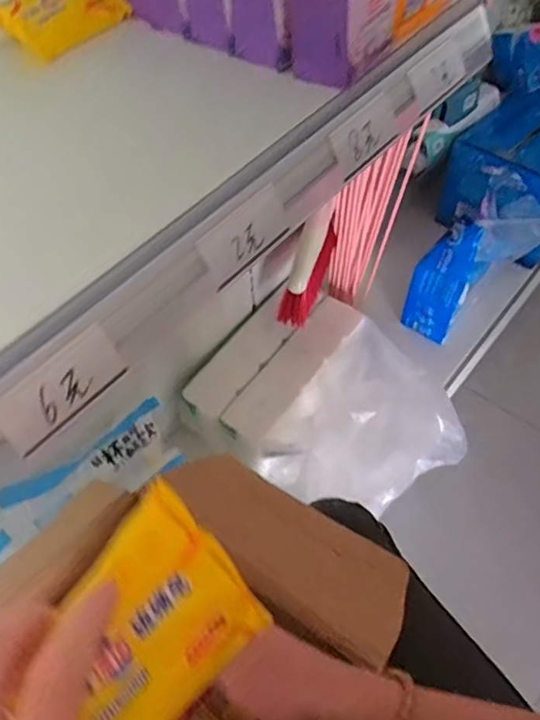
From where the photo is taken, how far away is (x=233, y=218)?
354 mm

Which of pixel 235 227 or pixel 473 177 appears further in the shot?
pixel 473 177

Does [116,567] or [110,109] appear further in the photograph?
[110,109]

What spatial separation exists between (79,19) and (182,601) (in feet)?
1.529

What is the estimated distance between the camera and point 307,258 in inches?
39.84

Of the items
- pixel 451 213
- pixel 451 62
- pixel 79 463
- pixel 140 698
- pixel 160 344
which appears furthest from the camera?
pixel 451 213

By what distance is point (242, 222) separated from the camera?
0.360 metres

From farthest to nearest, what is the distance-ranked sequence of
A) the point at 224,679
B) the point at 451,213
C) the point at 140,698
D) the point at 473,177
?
the point at 451,213 > the point at 473,177 > the point at 224,679 > the point at 140,698

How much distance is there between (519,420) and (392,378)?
412 millimetres

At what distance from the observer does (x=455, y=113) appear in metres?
1.332

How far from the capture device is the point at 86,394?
313 mm

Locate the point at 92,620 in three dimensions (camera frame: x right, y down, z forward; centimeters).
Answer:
(-6.3, 9.2, 21.4)

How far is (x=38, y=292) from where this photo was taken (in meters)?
0.535

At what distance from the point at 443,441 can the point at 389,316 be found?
36.6 centimetres

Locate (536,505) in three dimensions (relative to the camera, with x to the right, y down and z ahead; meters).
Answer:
(0.641, 0.347, 1.462)

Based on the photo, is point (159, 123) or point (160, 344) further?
point (160, 344)

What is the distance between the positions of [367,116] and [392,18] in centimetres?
7.8

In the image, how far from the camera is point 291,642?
36.6 centimetres

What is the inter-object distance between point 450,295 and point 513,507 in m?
0.620

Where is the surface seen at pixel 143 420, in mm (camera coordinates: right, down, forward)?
(-201, 95, 938)

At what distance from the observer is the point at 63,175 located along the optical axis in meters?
0.514

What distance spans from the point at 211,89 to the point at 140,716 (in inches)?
16.98

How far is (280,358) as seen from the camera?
1.121 meters
